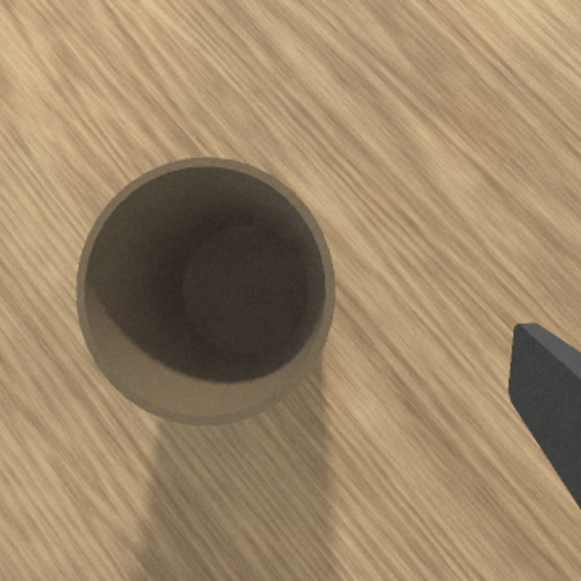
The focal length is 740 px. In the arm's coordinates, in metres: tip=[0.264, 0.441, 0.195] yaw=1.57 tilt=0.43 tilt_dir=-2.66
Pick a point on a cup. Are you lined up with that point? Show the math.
Cup: pixel (205, 292)
Where the gripper would land: (311, 323)
Gap right in the image ~ -0.048 m
Gap up in the image ~ 0.012 m
Image right, in the arm's axes = (cos(yaw), sin(yaw)) = (cos(1.57), sin(1.57)) = (0.001, 1.000)
Image up, in the arm's axes = (-sin(yaw), cos(yaw)) = (-1.000, 0.001)
Move = gap right * image right + gap up * image up = -0.048 * (0.001, 1.000) + 0.012 * (-1.000, 0.001) = (-0.012, -0.048) m
New position = tip + move = (0.264, 0.441) + (-0.012, -0.048) = (0.252, 0.393) m
Distance to move = sqrt((-0.012)**2 + (-0.048)**2) = 0.049 m
Lined up (within 0.02 m)? 0.049 >= 0.02, so no
